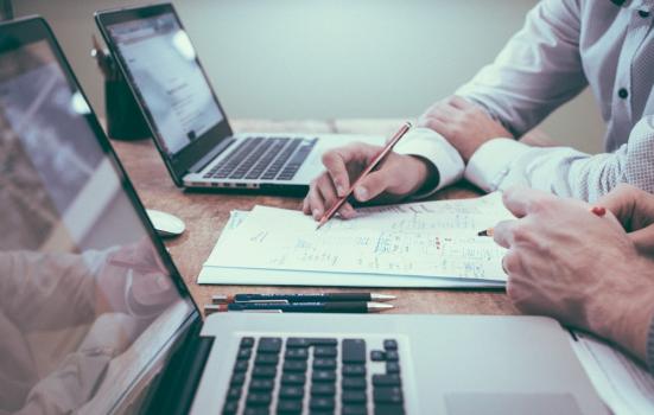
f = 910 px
How long is the pen at (299, 306) at its longest point? Use inches. Reply in plain English.

My estimate is 5.4in.

how far is the pencil at (592, 210) from the pen at (299, 306) in real life
Use inches. Reply in plain English.

Close to 9.3in.

How far off is the orange pencil at (366, 173) from the laptop keyboard at (264, 159)? Use inches. Reply in plain English.

Straight line: 7.2in.

